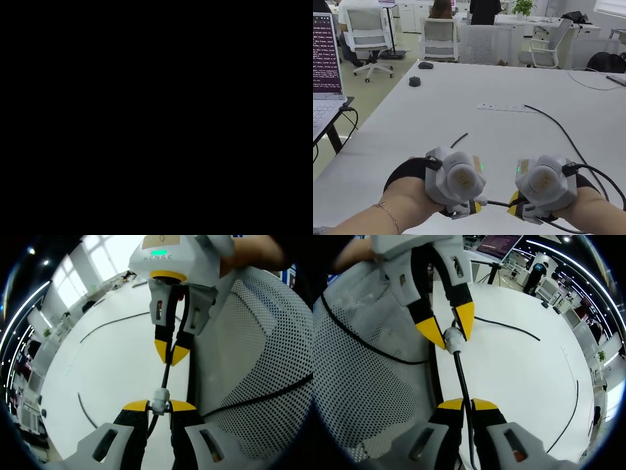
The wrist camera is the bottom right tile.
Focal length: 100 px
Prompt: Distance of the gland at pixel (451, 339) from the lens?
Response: around 10.9 centimeters

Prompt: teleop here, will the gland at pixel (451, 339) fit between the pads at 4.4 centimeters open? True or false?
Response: true

